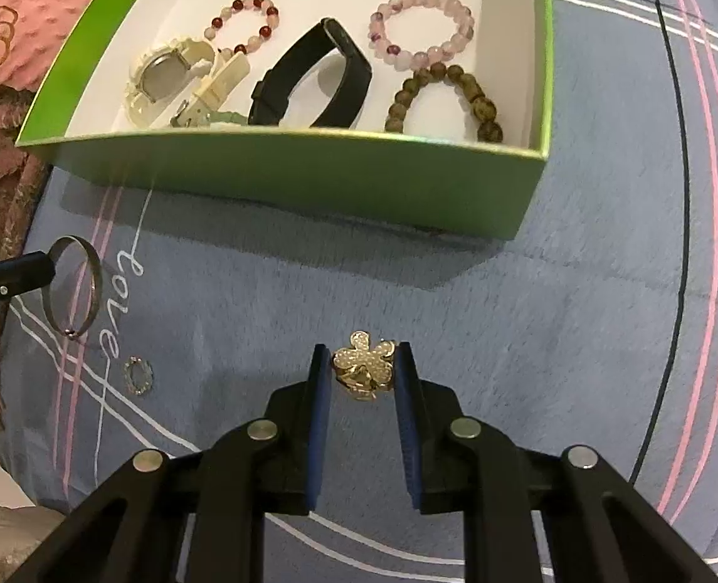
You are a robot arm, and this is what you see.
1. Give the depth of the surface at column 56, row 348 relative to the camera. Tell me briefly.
21cm from the camera.
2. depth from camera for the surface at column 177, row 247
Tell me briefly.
Estimated at 19cm.
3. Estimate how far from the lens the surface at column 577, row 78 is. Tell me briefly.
15cm from the camera.
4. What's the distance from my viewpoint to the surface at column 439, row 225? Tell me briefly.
The depth is 14cm.
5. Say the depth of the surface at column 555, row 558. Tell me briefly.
Around 6cm.
